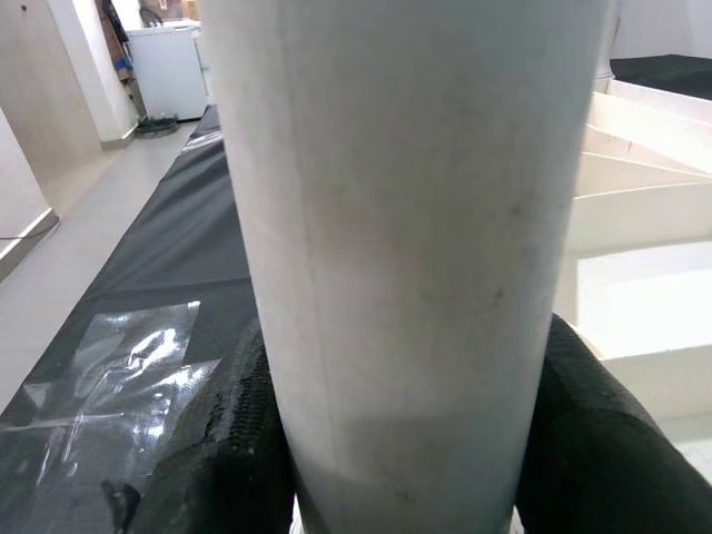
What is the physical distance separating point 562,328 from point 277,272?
0.049 metres

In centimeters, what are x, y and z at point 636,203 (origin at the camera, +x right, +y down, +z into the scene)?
(18.6, -4.1, 30.0)

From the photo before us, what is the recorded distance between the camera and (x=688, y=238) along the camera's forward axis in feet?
0.995

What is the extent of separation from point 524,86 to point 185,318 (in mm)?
239

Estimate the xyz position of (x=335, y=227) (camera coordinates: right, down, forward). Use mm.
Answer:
(-3, -4, 52)

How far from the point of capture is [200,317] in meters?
0.250

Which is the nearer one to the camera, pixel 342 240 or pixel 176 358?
pixel 342 240

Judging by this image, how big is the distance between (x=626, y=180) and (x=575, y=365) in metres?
0.330

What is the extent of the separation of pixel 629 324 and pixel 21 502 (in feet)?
0.906

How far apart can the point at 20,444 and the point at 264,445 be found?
0.597ft

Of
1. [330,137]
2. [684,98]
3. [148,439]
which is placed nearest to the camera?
[330,137]

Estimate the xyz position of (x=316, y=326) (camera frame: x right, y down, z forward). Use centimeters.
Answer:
(-0.5, 0.7, 5.3)

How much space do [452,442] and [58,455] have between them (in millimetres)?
187

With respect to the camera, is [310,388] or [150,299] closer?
[310,388]

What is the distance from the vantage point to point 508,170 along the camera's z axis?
0.050 meters

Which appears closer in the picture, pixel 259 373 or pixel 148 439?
pixel 259 373

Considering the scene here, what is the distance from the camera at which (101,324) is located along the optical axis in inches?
9.98

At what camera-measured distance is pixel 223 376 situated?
0.069 m

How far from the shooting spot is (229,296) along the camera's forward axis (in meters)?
0.265

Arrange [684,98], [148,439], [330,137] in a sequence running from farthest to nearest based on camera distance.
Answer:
[684,98] > [148,439] > [330,137]

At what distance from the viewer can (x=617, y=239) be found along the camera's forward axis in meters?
0.300

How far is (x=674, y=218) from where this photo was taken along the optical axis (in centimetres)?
30.3

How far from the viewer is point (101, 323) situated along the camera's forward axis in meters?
0.254
